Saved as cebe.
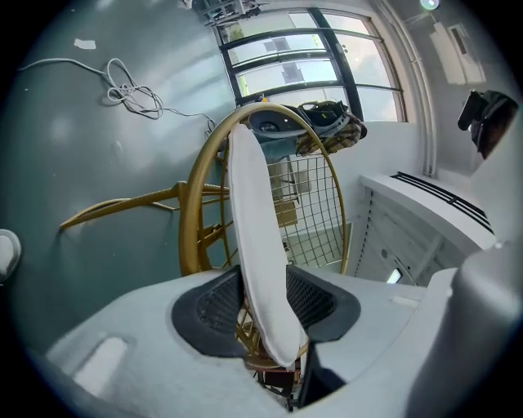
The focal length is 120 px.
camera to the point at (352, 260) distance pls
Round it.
3.2 meters
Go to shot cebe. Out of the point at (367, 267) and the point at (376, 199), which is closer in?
The point at (376, 199)
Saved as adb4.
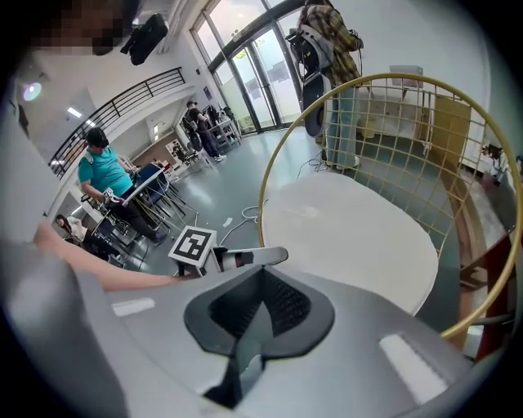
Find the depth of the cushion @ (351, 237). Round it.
0.2 meters
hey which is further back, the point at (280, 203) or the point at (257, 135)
The point at (257, 135)
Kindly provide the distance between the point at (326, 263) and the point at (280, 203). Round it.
0.2 meters
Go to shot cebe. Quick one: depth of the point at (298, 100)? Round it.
2.0 meters
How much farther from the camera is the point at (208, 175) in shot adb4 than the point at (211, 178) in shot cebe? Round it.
1.3 meters
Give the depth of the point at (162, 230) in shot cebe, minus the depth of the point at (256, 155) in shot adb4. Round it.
-1.6 meters
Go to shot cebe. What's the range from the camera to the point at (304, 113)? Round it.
0.8 meters
